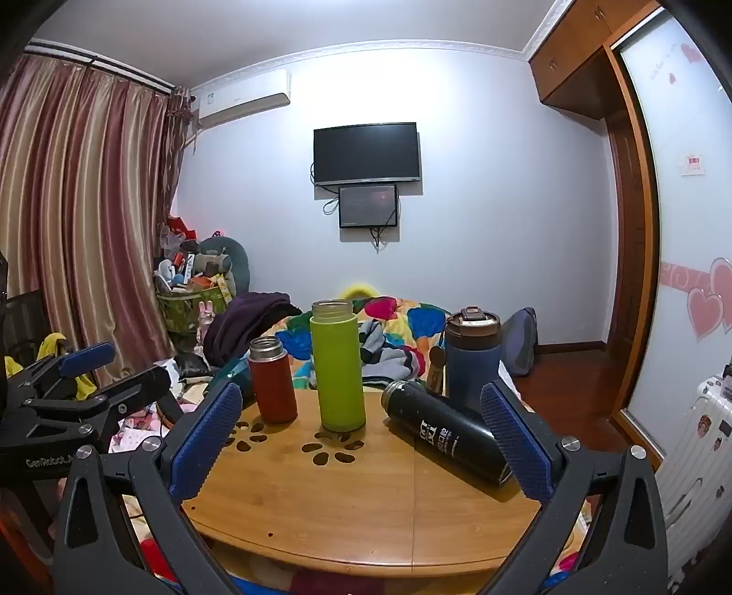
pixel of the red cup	[272, 380]
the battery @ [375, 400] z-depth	no battery in view
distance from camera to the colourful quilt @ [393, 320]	106.2 cm
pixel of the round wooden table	[347, 503]
